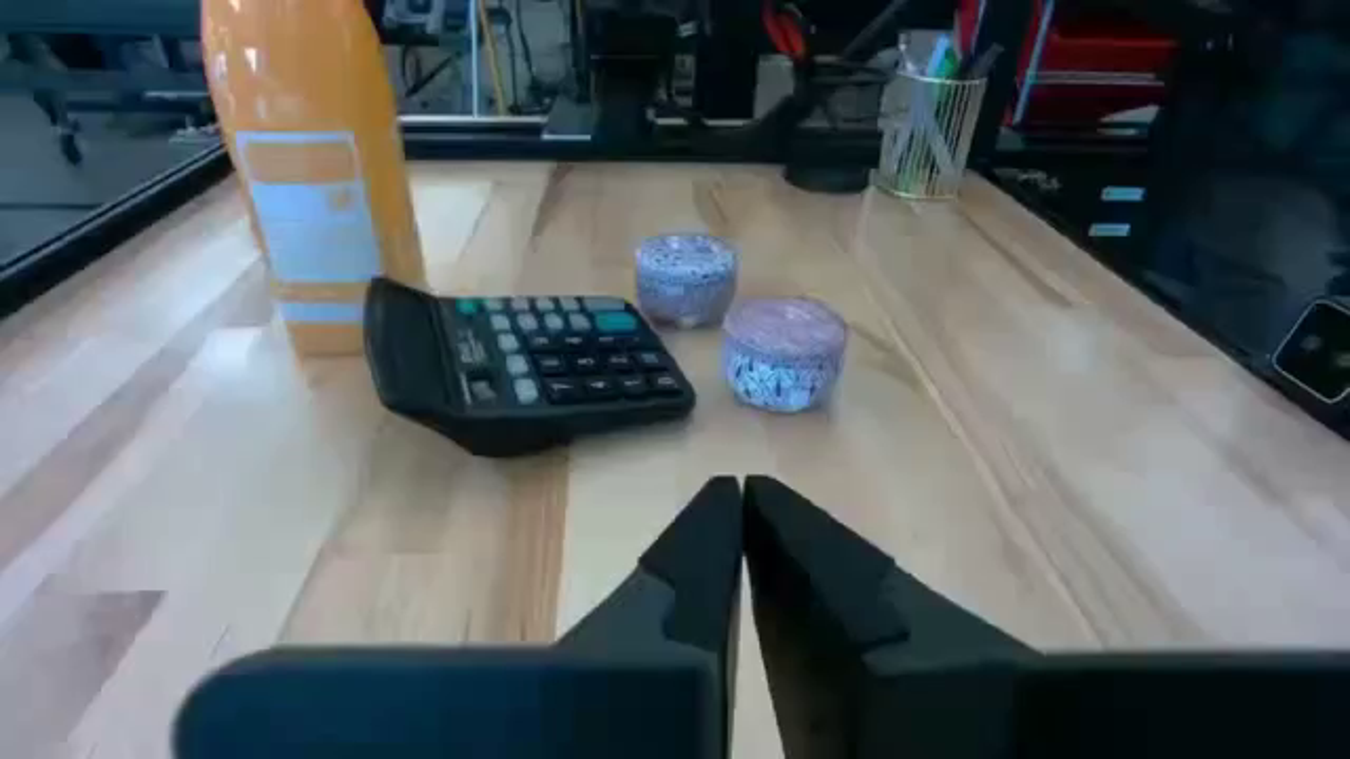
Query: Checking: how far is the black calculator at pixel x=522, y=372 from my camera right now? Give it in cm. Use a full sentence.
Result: The black calculator at pixel x=522, y=372 sits 31.8cm from the camera.
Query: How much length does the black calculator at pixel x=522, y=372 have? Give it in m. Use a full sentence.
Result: In the real world, the longest dimension of the black calculator at pixel x=522, y=372 is about 0.148m.
